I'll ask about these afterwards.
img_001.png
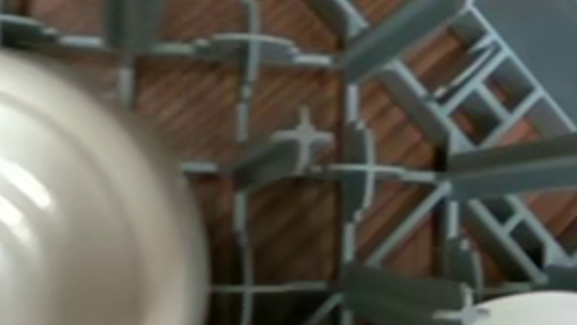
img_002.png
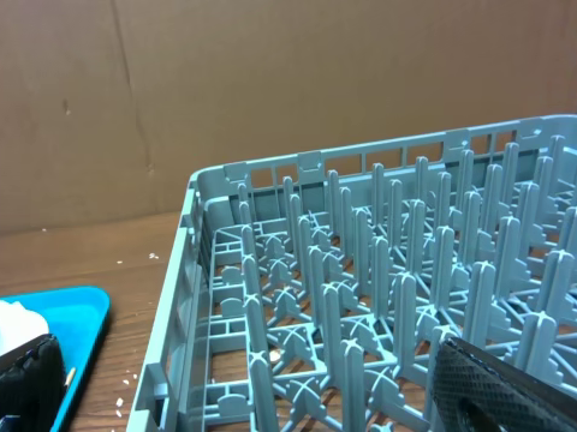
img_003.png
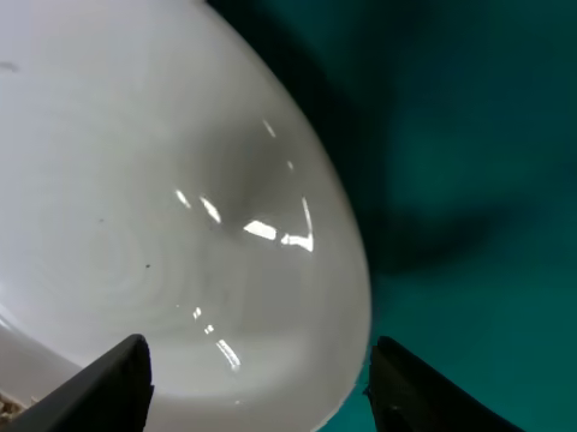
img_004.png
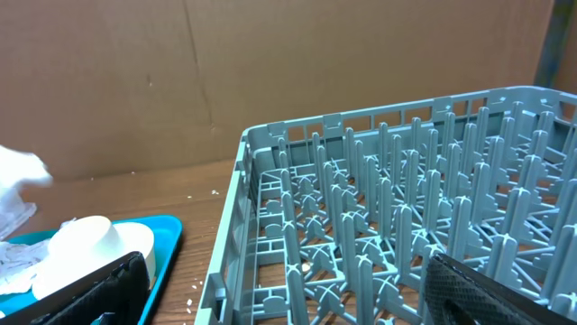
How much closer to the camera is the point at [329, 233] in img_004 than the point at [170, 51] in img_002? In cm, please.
14.6 centimetres
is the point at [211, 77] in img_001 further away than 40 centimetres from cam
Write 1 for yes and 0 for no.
0
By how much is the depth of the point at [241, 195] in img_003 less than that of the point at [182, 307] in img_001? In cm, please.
3.6 centimetres
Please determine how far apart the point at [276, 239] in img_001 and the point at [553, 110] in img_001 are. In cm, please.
approx. 11.0 centimetres
